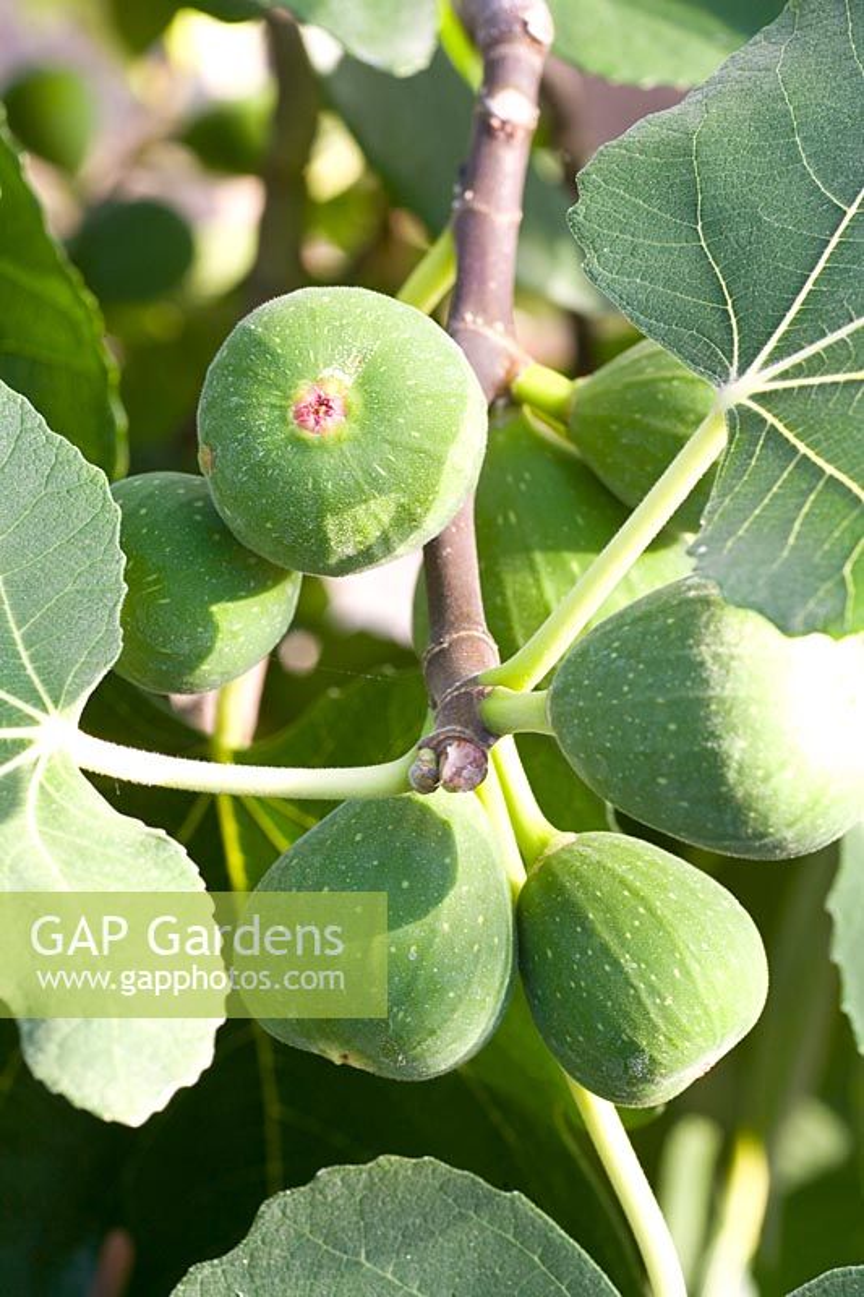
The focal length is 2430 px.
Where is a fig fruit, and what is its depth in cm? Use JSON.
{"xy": [715, 723], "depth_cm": 35.1}
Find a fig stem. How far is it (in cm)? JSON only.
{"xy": [237, 774], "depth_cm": 38.4}
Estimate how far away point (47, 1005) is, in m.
0.356
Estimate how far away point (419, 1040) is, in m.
0.379
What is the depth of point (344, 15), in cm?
49.6
